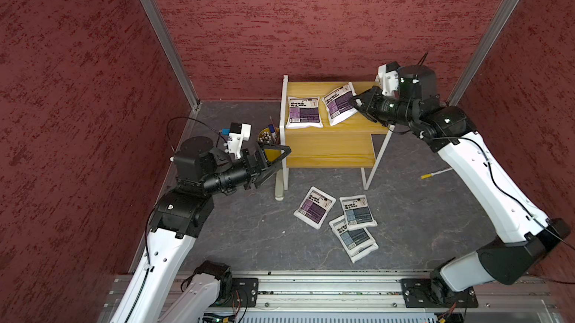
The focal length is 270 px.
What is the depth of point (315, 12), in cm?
93.5
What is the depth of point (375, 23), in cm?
97.3
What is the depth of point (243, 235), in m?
0.86
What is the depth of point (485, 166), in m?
0.45
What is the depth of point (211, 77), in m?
1.17
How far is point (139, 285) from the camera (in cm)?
40.8
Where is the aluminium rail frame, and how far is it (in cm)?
(410, 310), 73.2 cm
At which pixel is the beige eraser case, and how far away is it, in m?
(279, 181), 0.932 m
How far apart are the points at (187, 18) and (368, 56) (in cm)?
68.6
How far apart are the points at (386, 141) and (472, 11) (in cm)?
61.2
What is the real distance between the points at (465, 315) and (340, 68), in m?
0.91
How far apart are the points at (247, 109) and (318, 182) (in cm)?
48.0
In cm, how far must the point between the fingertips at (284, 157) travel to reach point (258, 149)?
10.1
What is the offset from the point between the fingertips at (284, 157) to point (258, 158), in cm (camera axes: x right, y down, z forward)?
-4.2, -1.0, -9.4
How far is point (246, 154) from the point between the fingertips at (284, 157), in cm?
10.4
